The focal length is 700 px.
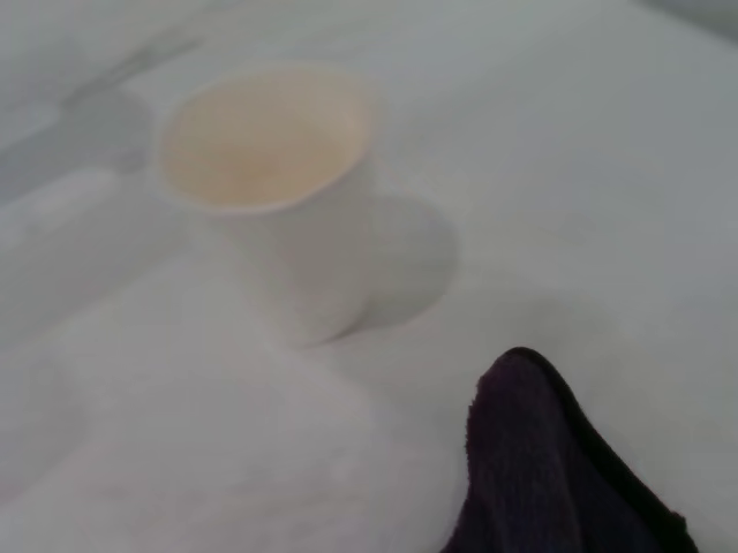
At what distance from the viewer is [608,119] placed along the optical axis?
329 millimetres

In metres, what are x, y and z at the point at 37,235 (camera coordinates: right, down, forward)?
(-0.157, -0.020, 0.327)

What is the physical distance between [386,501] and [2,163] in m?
0.278

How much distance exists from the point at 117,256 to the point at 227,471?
0.124 m

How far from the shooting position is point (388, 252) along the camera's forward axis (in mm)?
292

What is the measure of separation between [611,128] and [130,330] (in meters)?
0.230

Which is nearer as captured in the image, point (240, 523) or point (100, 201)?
point (240, 523)

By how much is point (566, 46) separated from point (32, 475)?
1.040ft

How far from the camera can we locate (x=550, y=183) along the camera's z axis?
0.306 meters

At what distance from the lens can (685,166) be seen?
303 mm

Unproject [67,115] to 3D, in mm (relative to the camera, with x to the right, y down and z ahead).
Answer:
(-171, -90, 389)

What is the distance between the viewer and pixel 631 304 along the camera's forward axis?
0.260 m

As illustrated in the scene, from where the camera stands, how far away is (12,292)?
1.000ft

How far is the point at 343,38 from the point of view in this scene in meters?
0.405

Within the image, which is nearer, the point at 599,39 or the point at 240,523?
the point at 240,523

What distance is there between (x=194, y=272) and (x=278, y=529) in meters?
0.122

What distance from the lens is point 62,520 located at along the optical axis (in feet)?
0.764

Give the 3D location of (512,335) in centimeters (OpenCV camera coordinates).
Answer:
(5.0, 2.1, 25.8)

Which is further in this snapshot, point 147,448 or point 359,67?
point 359,67

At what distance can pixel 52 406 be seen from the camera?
263 millimetres

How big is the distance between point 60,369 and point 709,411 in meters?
0.236
